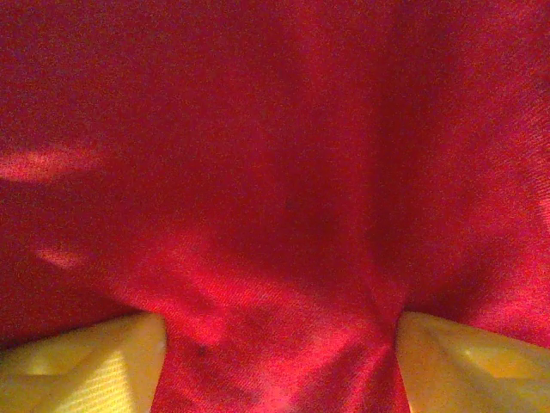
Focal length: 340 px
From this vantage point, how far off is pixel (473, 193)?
88mm
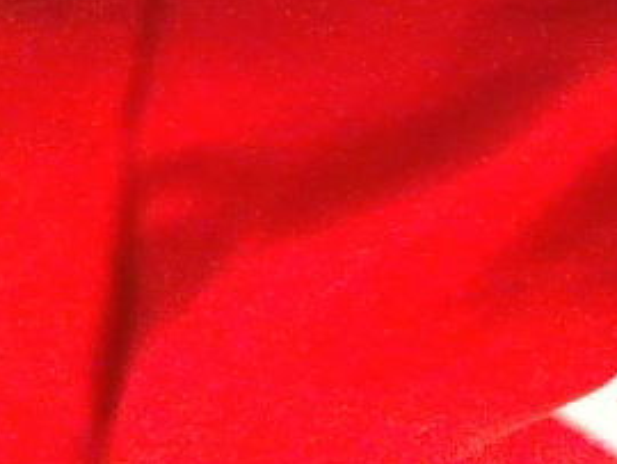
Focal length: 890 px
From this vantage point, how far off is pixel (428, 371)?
181mm
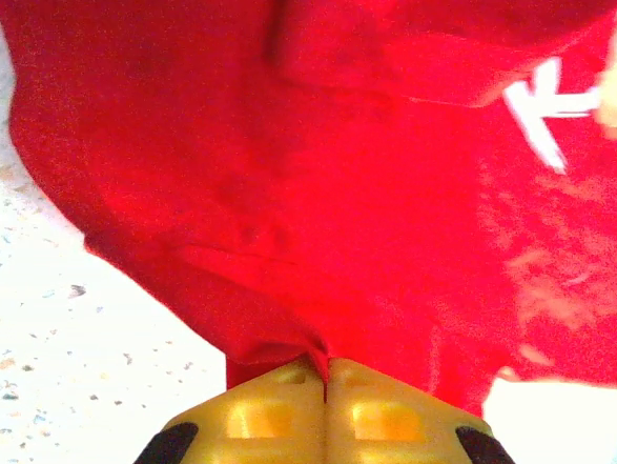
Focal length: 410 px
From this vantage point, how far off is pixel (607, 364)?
260mm
